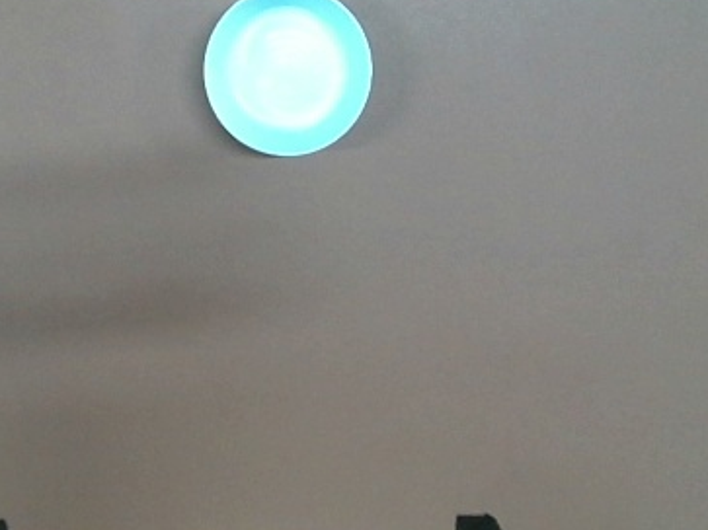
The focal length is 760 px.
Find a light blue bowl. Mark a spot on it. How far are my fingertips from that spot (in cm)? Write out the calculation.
Where the fingertips would meet: at (234, 529), depth ≈ 16.4 cm
Light blue bowl: at (289, 67), depth ≈ 57.7 cm
Ahead = object depth - fingertip depth = 57.7 - 16.4 = 41.3 cm
Right of the fingertips ≈ 1.5 cm
Down from the fingertips ≈ -20.3 cm
Total distance = sqrt(ahead^2 + right^2 + down^2) = sqrt(41.3^2 + 1.5^2 + (-20.3)^2) = 46.0 cm
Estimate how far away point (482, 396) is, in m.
0.653
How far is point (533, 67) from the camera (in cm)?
58.1
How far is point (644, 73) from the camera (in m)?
0.583
